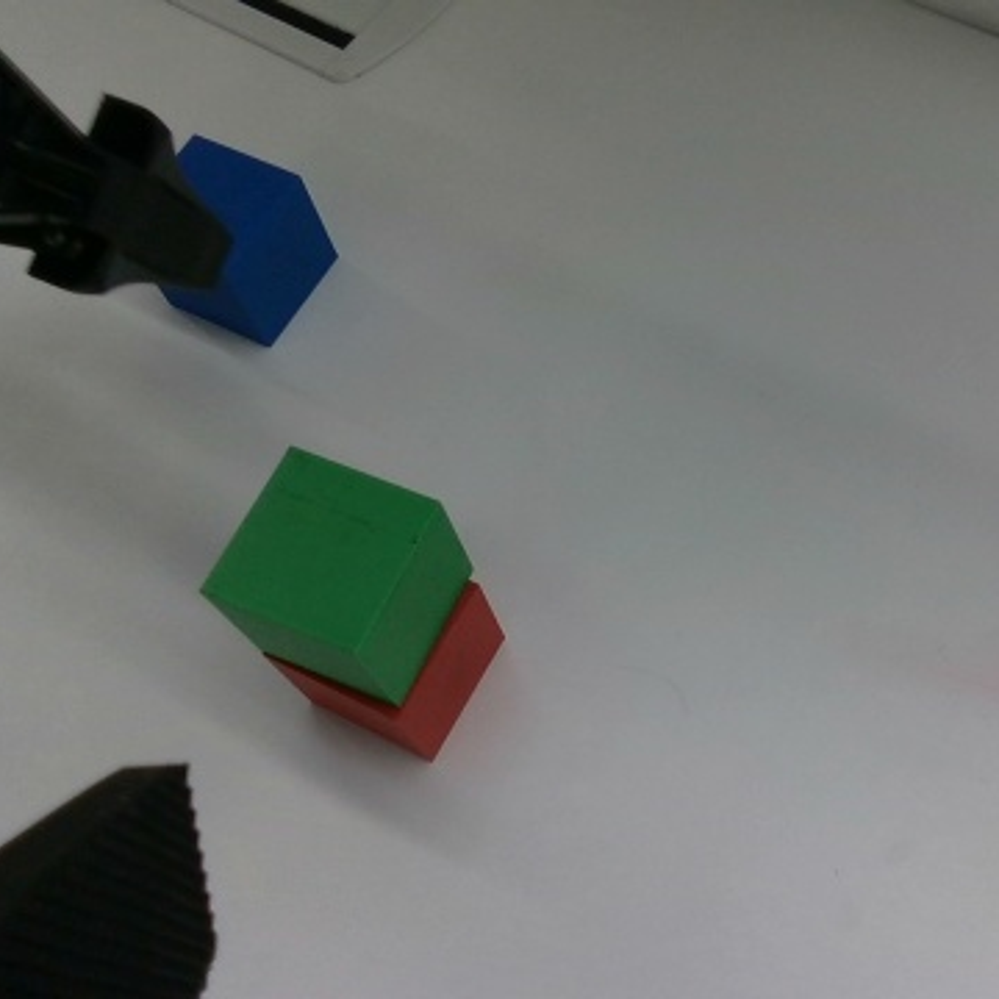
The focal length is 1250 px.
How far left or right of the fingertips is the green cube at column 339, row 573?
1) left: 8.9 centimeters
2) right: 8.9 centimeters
1
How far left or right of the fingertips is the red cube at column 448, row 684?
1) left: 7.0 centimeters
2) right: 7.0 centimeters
1
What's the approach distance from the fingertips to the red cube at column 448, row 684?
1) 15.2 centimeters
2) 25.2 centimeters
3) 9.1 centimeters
2
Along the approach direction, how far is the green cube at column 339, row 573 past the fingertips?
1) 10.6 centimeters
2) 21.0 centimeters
2
